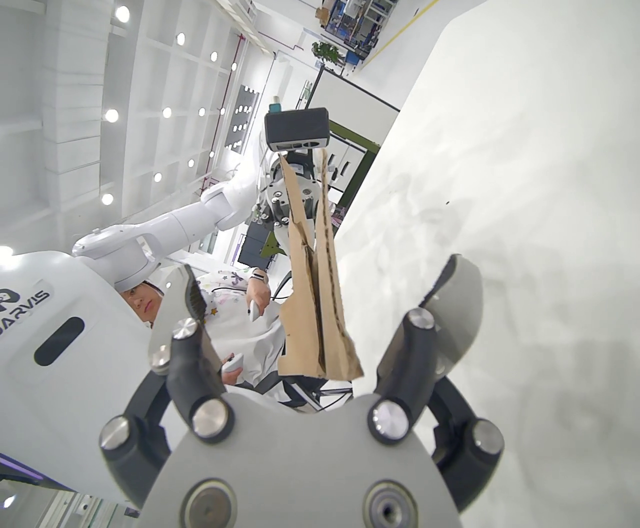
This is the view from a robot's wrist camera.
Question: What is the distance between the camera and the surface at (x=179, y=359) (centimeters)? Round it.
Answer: 7 centimeters

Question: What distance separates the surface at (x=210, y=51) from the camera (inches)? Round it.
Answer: 203 inches

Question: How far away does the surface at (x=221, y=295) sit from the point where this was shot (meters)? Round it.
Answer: 0.93 meters

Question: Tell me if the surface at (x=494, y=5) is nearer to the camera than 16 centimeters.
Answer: no

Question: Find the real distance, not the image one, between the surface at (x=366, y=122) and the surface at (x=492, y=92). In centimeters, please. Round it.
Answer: 126 centimeters

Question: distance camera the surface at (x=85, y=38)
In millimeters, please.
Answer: 3083 millimeters

